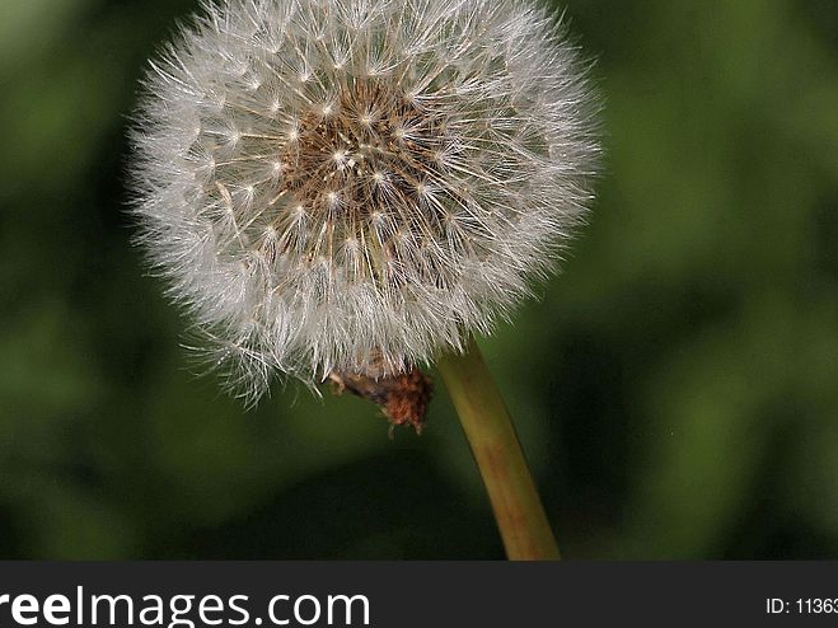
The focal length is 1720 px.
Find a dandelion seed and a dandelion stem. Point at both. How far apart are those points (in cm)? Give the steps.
Dandelion seed: at (361, 159), depth ≈ 15.8 cm
Dandelion stem: at (497, 457), depth ≈ 15.3 cm
Difference in the image plane ≈ 2.9 cm
Depth difference = 15.8 − 15.3 = 0.5 cm
Distance = √(difference in the image plane² + depth difference²) = √(2.9² + 0.5²) = 2.9 cm
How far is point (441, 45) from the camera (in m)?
0.163
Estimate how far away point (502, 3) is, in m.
0.167
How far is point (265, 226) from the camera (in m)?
0.162
